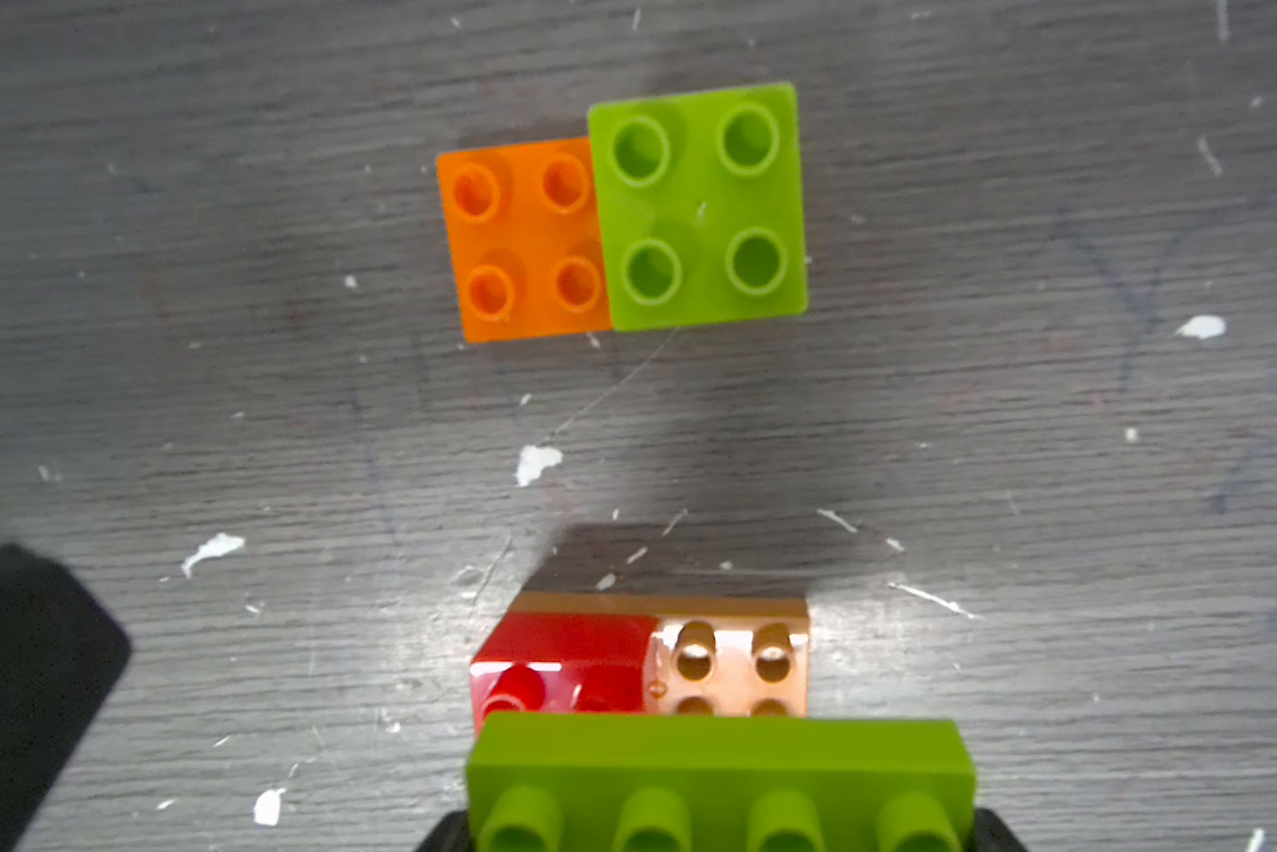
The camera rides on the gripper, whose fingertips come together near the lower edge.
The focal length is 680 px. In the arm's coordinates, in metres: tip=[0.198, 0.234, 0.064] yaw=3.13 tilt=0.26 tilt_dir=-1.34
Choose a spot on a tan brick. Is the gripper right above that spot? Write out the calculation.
Tan brick: at (733, 653)
Spot straight below the gripper: (744, 841)
Error right in the picture ≈ -0.005 m
Error up in the picture ≈ 0.005 m
Picture right, in the arm's axes = (cos(yaw), sin(yaw)) = (cos(3.13), sin(3.13)) = (-1.000, 0.012)
Picture up, in the arm's axes = (-sin(yaw), cos(yaw)) = (-0.012, -1.000)
Move = error right × picture right + error up × picture up = -0.005 × (-1.000, 0.012) + 0.005 × (-0.012, -1.000) = (0.005, -0.005) m
Target = tip + move = (0.198, 0.234) + (0.005, -0.005) = (0.203, 0.229) m
Length of the move = √(0.005² + (-0.005)²) = 0.007 m
Lined up (within 0.02 m)? 0.007 < 0.02, so yes
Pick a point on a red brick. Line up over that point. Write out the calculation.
Red brick: at (558, 663)
Spot straight below the gripper: (744, 841)
Error right in the picture ≈ -0.035 m
Error up in the picture ≈ 0.010 m
Picture right, in the arm's axes = (cos(yaw), sin(yaw)) = (cos(3.13), sin(3.13)) = (-1.000, 0.012)
Picture up, in the arm's axes = (-sin(yaw), cos(yaw)) = (-0.012, -1.000)
Move = error right × picture right + error up × picture up = -0.035 × (-1.000, 0.012) + 0.010 × (-0.012, -1.000) = (0.035, -0.010) m
Target = tip + move = (0.198, 0.234) + (0.035, -0.010) = (0.233, 0.224) m
Length of the move = √(0.035² + (-0.010)²) = 0.036 m
Already lined up (within 0.02 m)? 0.036 ≥ 0.02, so no
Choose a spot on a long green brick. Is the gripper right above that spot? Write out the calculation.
Long green brick: at (723, 822)
Spot straight below the gripper: (744, 841)
Error right in the picture ≈ -0.002 m
Error up in the picture ≈ 0.012 m
Picture right, in the arm's axes = (cos(yaw), sin(yaw)) = (cos(3.13), sin(3.13)) = (-1.000, 0.012)
Picture up, in the arm's axes = (-sin(yaw), cos(yaw)) = (-0.012, -1.000)
Move = error right × picture right + error up × picture up = -0.002 × (-1.000, 0.012) + 0.012 × (-0.012, -1.000) = (0.002, -0.012) m
Target = tip + move = (0.198, 0.234) + (0.002, -0.012) = (0.200, 0.222) m
Length of the move = √(0.002² + (-0.012)²) = 0.012 m
Lined up (within 0.02 m)? 0.012 < 0.02, so yes
